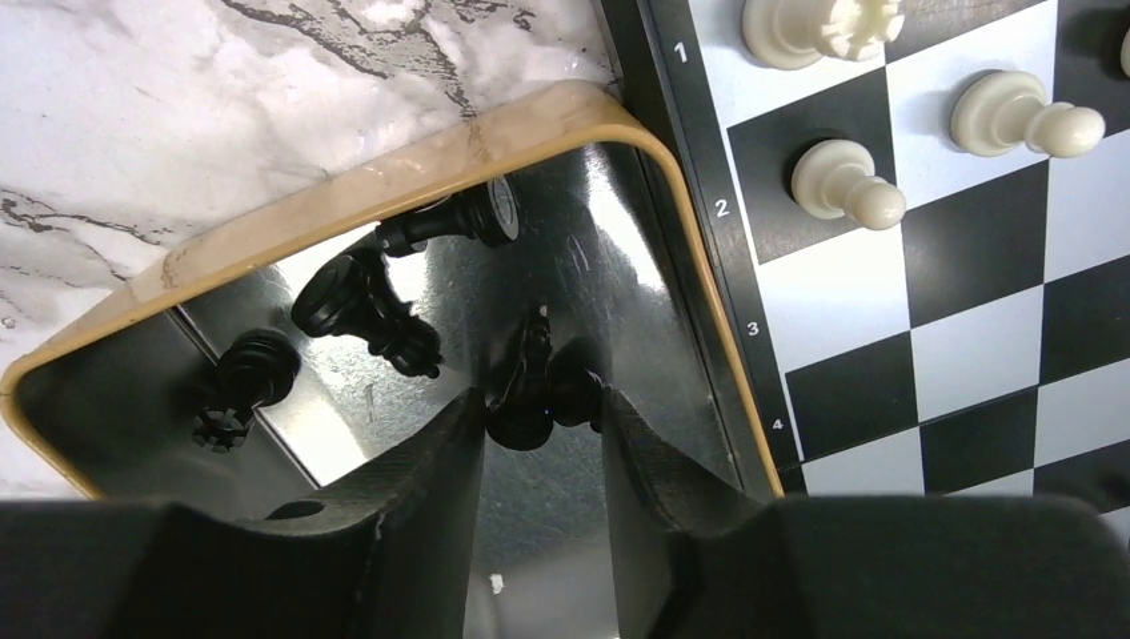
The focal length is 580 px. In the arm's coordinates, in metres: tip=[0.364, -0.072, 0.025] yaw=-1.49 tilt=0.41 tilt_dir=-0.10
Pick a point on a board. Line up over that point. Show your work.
Board: pixel (936, 329)
Going straight down, the gripper lands at: (542, 399)
Error right in the picture: about 0.096 m
Error up in the picture: about 0.020 m
Picture right, in the arm's axes = (cos(yaw), sin(yaw)) = (cos(-1.49), sin(-1.49)) = (0.081, -0.997)
Picture up, in the arm's axes = (-sin(yaw), cos(yaw)) = (0.997, 0.081)
Move = error right * picture right + error up * picture up = 0.096 * (0.081, -0.997) + 0.020 * (0.997, 0.081) = (0.028, -0.094) m
Goal = tip + move = (0.364, -0.072) + (0.028, -0.094) = (0.392, -0.166) m
Distance to move = sqrt(0.028^2 + (-0.094)^2) = 0.098 m
Already lined up (within 0.02 m)? 0.098 >= 0.02, so no
